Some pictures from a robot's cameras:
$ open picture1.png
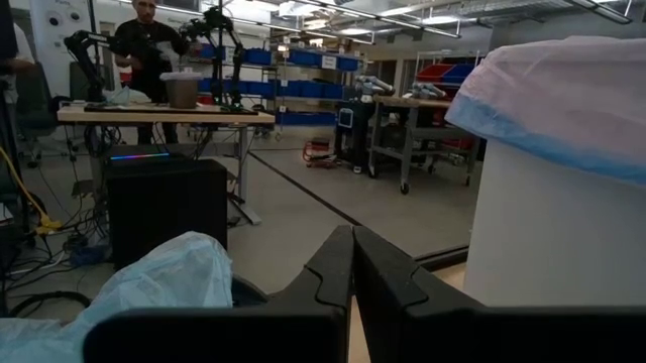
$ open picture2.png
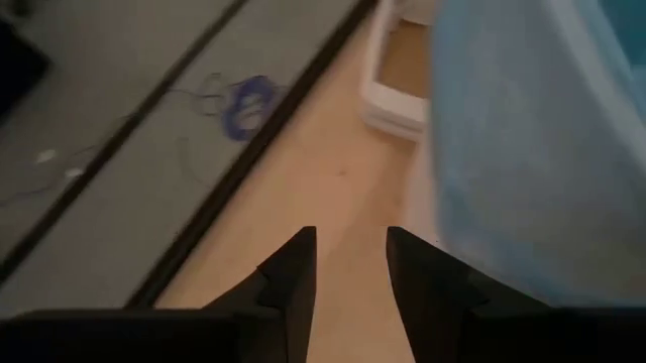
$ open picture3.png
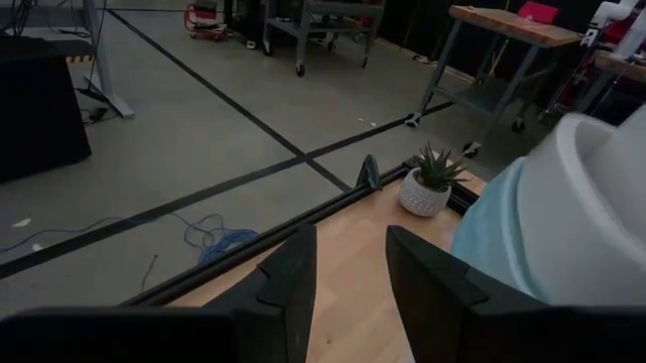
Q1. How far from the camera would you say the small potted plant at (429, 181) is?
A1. 614 mm

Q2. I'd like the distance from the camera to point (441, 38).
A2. 4426 mm

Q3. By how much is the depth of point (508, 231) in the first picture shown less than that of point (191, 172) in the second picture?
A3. 1019 mm

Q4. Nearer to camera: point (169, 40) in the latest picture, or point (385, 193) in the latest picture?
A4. point (385, 193) in the latest picture

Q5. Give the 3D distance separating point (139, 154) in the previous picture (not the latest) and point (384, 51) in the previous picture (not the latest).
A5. 1241 mm

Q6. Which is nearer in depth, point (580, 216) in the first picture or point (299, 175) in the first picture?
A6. point (580, 216) in the first picture

